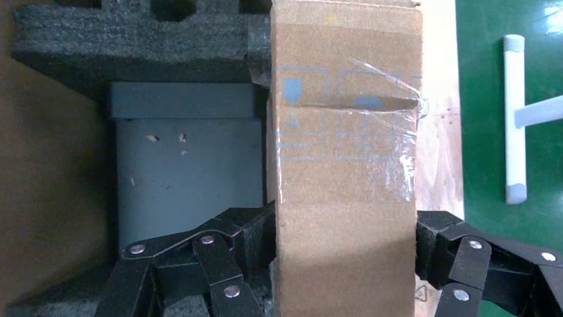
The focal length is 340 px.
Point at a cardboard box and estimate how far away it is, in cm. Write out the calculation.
Position in the image: (346, 37)
Endpoints: (276, 166), (414, 166)
Size in pixels = 414 - 276 = 138 px
Real size ≈ 5.0 cm
Depth = focal length × real size / size in pixels = 340 × 5.0 / 138 = 12.3 cm
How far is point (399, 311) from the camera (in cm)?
12.8
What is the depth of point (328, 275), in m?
0.125
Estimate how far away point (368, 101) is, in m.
0.121
